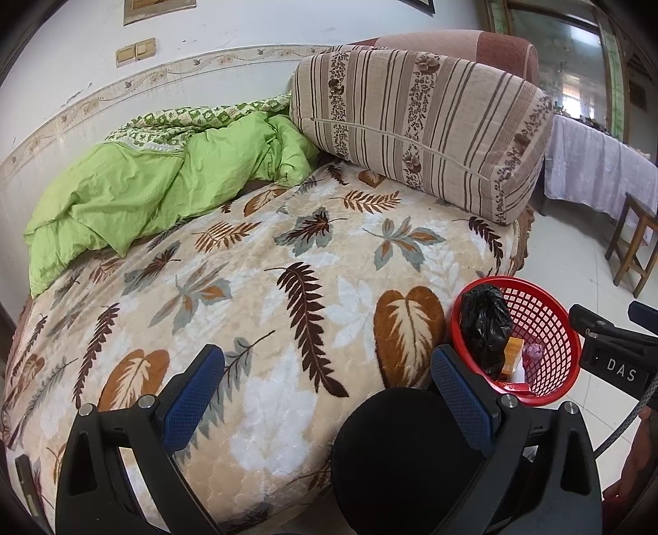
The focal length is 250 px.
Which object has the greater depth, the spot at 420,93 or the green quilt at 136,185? the green quilt at 136,185
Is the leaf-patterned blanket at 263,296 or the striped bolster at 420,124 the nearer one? the leaf-patterned blanket
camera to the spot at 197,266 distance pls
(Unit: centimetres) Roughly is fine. 44 cm
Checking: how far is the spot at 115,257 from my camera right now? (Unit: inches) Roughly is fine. 20 in
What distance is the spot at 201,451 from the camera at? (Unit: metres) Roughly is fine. 0.18 m
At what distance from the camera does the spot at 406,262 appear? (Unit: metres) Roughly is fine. 0.38 m
